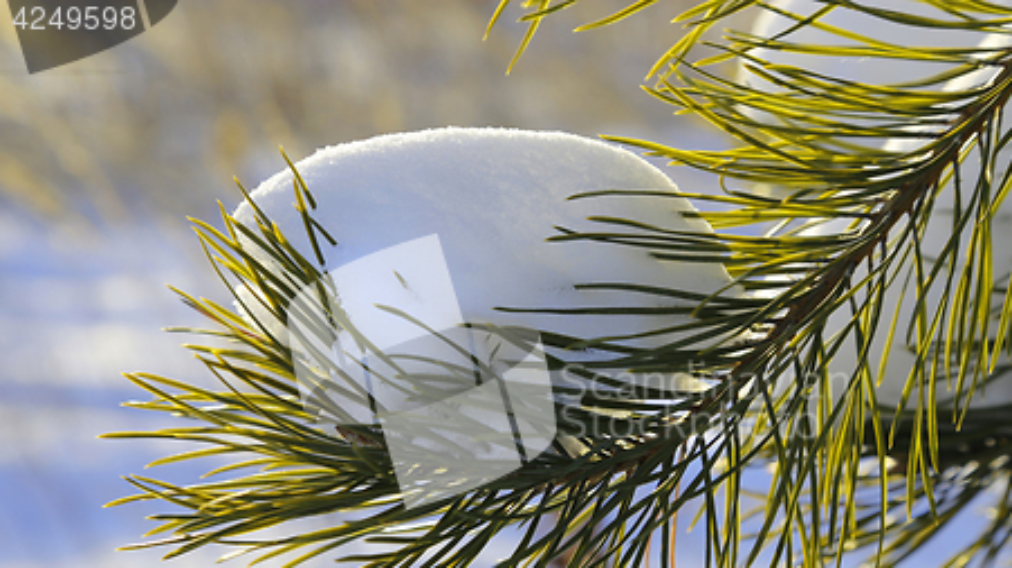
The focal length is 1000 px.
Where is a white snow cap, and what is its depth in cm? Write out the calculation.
Position in the image: (503, 223)
Edge pixels: (252, 191), (723, 268)
Size in the image = √((723 − 252)² + (268 − 191)²) = 477 px
Real size ≈ 10.0 cm
Depth = focal length × real size ÷ size in the image = 1000 × 10.0 ÷ 477 = 21.0 cm
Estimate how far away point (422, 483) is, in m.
0.207
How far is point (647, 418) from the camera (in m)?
0.216
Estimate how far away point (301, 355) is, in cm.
20.7
